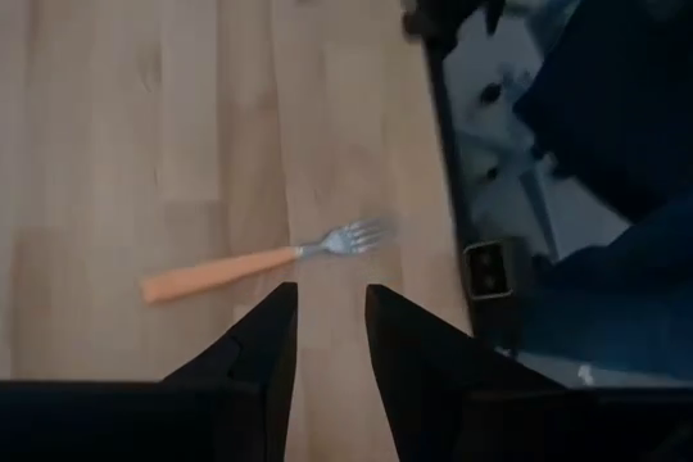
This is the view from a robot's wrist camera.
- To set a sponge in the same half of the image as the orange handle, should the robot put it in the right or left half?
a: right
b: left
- b
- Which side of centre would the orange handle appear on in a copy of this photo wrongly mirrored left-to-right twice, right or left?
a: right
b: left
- b
